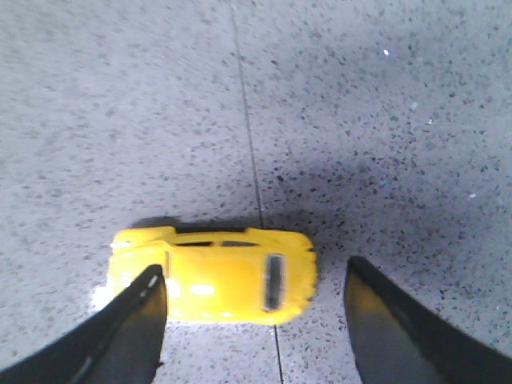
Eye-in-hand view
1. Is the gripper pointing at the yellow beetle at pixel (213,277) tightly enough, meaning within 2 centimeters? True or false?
False.
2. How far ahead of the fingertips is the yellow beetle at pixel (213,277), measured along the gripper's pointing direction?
Close to 5.0 centimeters.
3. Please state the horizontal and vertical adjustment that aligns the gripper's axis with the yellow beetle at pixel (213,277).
Go 2.1 centimeters left and 2.9 centimeters down.
